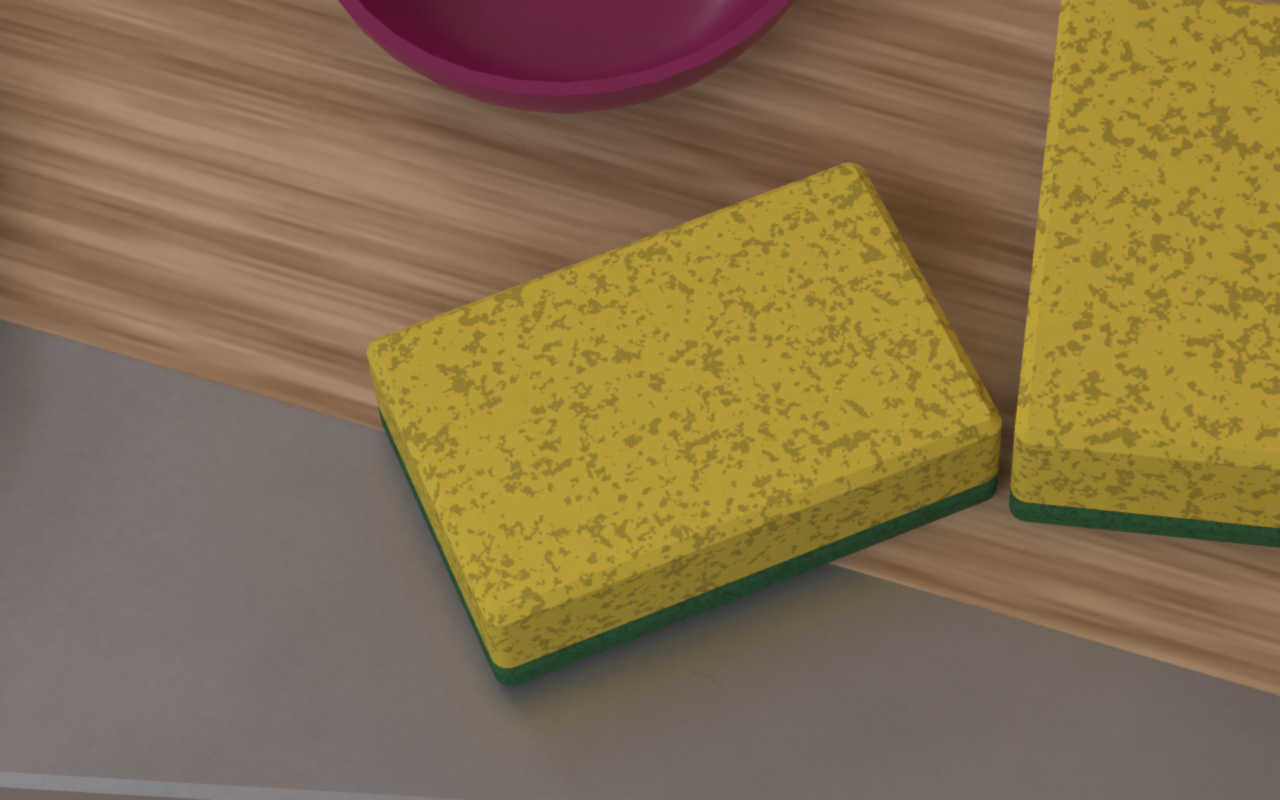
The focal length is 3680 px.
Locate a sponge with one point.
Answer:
[684,421]

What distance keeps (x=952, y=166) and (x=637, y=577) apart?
117mm

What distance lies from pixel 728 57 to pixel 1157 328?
9.7 centimetres

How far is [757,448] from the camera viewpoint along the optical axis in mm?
633

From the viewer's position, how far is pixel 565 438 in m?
0.64

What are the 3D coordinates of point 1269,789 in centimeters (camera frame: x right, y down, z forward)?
(10.7, 6.6, 62.4)

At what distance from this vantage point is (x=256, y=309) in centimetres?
68.3

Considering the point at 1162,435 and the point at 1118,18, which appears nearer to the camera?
the point at 1162,435

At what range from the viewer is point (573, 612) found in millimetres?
625

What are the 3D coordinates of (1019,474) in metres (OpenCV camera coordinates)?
(0.066, 0.013, 0.638)

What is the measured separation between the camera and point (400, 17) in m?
0.70

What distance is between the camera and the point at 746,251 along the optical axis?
2.144 ft

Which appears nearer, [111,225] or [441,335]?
[441,335]

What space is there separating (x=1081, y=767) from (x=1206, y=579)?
0.04 meters

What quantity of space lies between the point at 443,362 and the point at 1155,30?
144 millimetres

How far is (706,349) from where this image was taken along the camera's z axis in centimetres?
64.3

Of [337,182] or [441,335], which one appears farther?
[337,182]

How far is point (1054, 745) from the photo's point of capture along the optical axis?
2.066 ft
